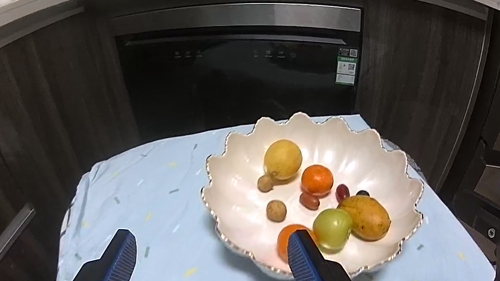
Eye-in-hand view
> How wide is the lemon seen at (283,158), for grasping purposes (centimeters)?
In reality, the lemon seen at (283,158) is 5.4 centimeters wide.
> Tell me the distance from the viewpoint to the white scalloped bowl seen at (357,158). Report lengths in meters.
The white scalloped bowl seen at (357,158) is at a depth of 0.389 meters.
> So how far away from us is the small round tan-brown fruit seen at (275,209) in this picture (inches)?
From where the picture was taken, the small round tan-brown fruit seen at (275,209) is about 13.6 inches away.
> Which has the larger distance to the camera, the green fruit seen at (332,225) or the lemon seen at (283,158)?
Of the two, the green fruit seen at (332,225) and the lemon seen at (283,158), the farther is the lemon.
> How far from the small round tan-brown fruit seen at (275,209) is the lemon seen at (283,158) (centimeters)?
Measured point to point, the lemon seen at (283,158) and the small round tan-brown fruit seen at (275,209) are 7.5 centimeters apart.
